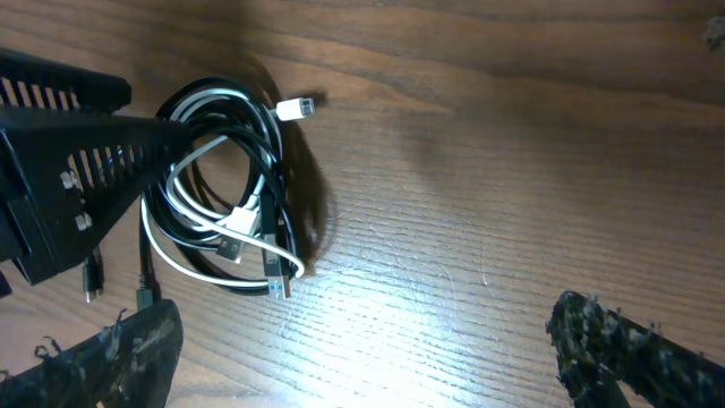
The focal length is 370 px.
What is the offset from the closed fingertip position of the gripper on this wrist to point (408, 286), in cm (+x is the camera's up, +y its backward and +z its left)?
(-0.9, -9.7, -2.6)

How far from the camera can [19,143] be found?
11.6 centimetres

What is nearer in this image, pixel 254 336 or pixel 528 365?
pixel 528 365

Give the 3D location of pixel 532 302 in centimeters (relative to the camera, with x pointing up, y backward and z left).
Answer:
(-4.8, -17.5, -8.3)

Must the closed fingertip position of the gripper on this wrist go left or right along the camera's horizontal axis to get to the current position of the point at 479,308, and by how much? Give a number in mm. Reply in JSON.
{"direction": "right", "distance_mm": 60}

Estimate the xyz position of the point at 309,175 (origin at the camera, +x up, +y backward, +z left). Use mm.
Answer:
(15, -205, 27)

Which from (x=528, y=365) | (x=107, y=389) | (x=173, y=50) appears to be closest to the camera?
(x=107, y=389)

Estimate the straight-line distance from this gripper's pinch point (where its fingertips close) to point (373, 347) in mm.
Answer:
114

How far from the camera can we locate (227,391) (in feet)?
0.754

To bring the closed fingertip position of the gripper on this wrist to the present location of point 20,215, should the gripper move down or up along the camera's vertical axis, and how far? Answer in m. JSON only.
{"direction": "up", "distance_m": 0.030}

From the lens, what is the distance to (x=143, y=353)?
0.078 metres

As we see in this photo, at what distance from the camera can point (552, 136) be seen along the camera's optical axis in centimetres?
16.9

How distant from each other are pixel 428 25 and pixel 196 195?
0.166m

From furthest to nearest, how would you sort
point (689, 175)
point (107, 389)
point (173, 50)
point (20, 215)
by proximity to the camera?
1. point (173, 50)
2. point (689, 175)
3. point (20, 215)
4. point (107, 389)

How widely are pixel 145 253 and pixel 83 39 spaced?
0.505ft

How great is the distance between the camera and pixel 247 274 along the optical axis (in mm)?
221

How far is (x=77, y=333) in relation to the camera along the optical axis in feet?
0.876

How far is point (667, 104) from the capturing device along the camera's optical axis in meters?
0.155

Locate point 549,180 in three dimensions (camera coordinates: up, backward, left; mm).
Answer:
(10, -170, -89)

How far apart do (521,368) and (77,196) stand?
0.208 metres

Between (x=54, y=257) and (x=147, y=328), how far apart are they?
0.087 metres

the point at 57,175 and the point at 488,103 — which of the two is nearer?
the point at 57,175

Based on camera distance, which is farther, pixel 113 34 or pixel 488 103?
pixel 113 34

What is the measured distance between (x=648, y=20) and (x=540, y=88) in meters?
0.049

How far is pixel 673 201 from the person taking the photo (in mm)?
156

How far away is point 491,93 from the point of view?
175 mm

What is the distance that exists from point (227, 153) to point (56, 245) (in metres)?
0.103
